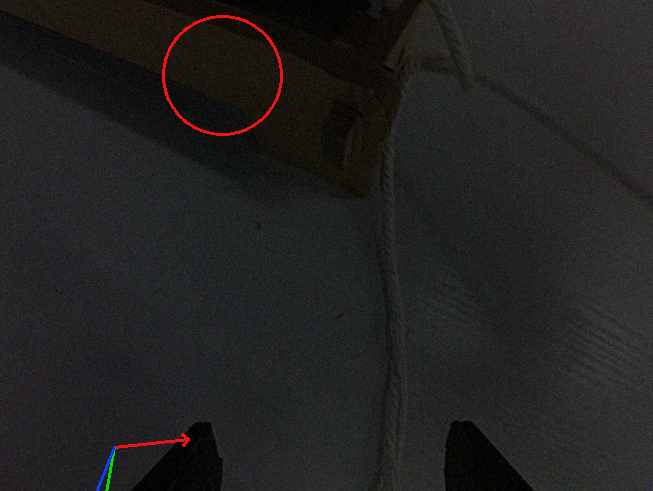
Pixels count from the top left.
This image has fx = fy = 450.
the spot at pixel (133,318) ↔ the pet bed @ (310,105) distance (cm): 14.7
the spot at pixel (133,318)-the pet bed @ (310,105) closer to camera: pet bed @ (310,105)
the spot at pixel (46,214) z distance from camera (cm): 23.1
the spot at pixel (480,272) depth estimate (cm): 22.5
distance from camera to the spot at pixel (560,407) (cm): 21.3
